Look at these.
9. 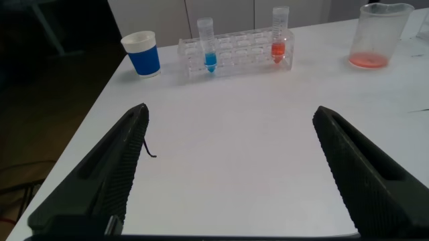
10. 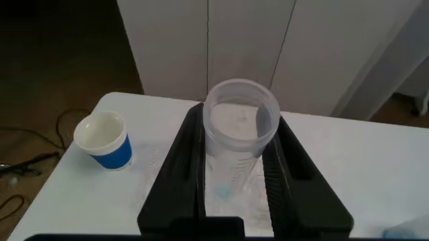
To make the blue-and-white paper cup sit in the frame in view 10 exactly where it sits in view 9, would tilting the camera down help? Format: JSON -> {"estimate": "yes"}
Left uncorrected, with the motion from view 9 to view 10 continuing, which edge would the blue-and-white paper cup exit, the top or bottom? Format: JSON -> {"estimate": "bottom"}
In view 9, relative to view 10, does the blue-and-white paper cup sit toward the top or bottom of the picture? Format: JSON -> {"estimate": "top"}
